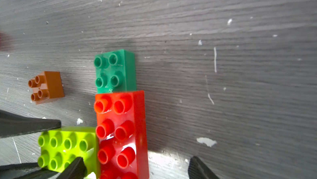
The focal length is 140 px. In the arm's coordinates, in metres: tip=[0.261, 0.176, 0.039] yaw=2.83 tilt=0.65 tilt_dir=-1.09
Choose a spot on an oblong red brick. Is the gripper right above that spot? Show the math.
Oblong red brick: at (122, 137)
Going straight down, the gripper lands at: (139, 162)
Gap right in the image ≈ -0.009 m
Gap up in the image ≈ 0.018 m
Image right, in the arm's axes = (cos(yaw), sin(yaw)) = (cos(2.83), sin(2.83)) = (-0.952, 0.307)
Image up, in the arm's axes = (-sin(yaw), cos(yaw)) = (-0.307, -0.952)
Move = gap right × image right + gap up × image up = -0.009 × (-0.952, 0.307) + 0.018 × (-0.307, -0.952) = (0.003, -0.020) m
Target = tip + move = (0.261, 0.176) + (0.003, -0.020) = (0.264, 0.156) m
Length of the move = √(0.003² + (-0.020)²) = 0.02022 m
Lined up (within 0.02 m)? 0.02022 ≥ 0.02, so no
